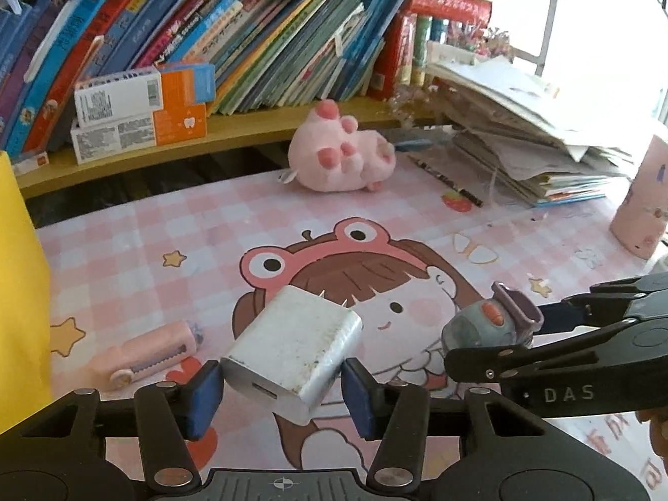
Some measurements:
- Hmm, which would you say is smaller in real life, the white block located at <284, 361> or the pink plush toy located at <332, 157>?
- The white block.
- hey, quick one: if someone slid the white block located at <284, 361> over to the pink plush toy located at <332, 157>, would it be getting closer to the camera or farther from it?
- Farther.
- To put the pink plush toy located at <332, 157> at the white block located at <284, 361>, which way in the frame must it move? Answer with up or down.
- Down.
